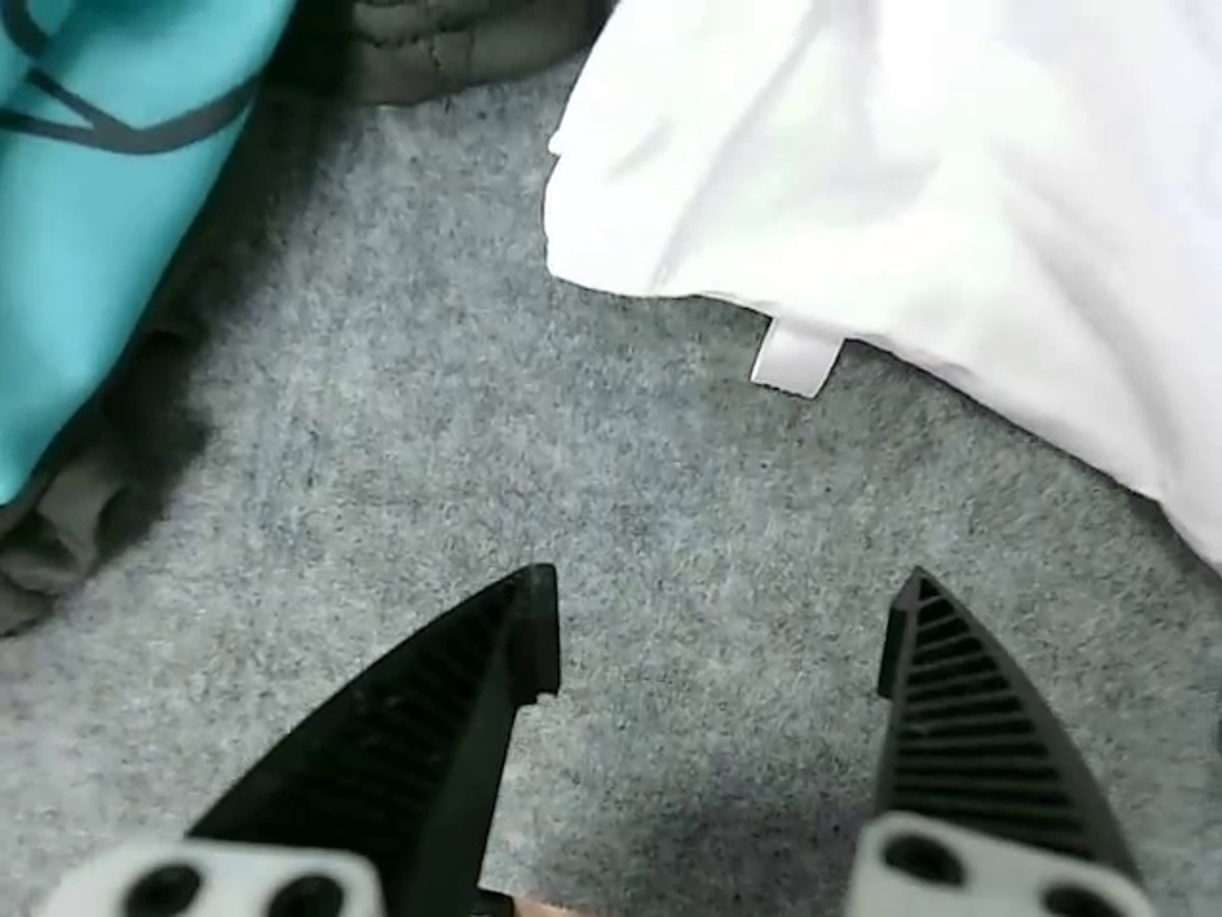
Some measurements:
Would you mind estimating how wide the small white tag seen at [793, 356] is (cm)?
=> 1.5 centimeters
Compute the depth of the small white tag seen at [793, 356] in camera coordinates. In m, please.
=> Roughly 0.179 meters from the viewpoint.
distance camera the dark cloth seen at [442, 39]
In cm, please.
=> Estimated at 14.7 centimeters.
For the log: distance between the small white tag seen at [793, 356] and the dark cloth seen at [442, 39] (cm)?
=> It comes to 8.9 centimeters.
